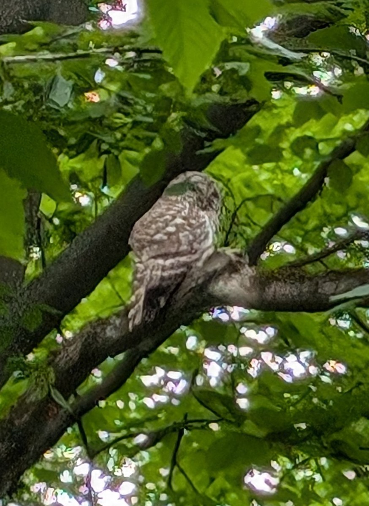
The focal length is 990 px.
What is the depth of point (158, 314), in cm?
237.8
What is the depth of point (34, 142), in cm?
127.4
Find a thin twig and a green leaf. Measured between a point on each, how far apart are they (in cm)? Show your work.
Thin twig: pixel (175, 454), depth ≈ 287.0 cm
Green leaf: pixel (237, 452), depth ≈ 196.9 cm
Difference in the image plane ≈ 23.1 cm
Depth difference = 287.0 - 196.9 = 90.1 cm
Total distance = √(difference in the image plane² + depth difference²) = √(23.1² + 90.1²) = 93.0 cm
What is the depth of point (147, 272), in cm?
235.5
